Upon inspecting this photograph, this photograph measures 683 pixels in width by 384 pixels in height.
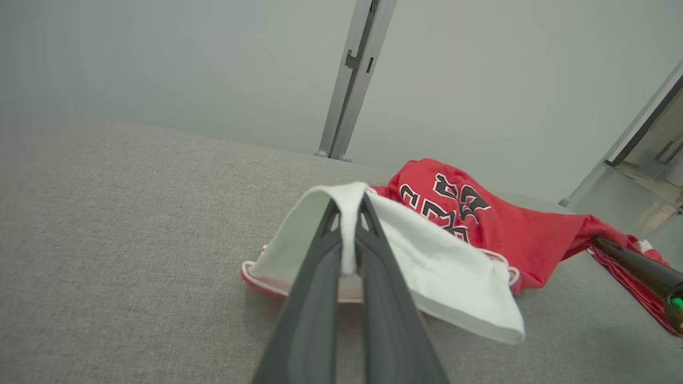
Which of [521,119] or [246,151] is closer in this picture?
[246,151]

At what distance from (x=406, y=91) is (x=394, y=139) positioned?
13.6 centimetres

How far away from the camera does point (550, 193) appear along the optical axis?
1.009 m

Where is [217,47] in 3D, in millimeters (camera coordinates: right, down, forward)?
(-272, -280, 538)

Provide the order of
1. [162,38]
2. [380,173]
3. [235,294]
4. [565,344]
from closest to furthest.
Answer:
1. [235,294]
2. [565,344]
3. [380,173]
4. [162,38]

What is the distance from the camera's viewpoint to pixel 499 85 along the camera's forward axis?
2.353 ft

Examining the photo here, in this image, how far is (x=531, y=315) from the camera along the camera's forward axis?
0.246 m

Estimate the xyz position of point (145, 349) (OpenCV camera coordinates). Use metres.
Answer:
(-0.119, 0.101, 0.144)

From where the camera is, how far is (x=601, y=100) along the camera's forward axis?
806 mm

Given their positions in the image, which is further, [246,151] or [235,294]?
[246,151]

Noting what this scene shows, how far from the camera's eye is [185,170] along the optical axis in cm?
28.3

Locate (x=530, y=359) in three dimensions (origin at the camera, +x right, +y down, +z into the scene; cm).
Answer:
(15.4, 15.2, 20.7)

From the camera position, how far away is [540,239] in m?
0.286

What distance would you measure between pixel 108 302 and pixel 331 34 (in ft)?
1.927

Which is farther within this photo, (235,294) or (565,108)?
(565,108)

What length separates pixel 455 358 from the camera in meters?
0.191

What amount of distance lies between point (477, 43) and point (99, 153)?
77.1 cm

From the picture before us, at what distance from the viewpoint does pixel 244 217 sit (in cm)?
24.8

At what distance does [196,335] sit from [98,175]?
7.83 inches

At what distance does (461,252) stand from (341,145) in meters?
0.622

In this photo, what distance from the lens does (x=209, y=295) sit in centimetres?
17.9

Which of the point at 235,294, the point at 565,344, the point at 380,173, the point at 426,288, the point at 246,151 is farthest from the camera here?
the point at 380,173

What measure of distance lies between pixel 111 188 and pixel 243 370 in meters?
0.210
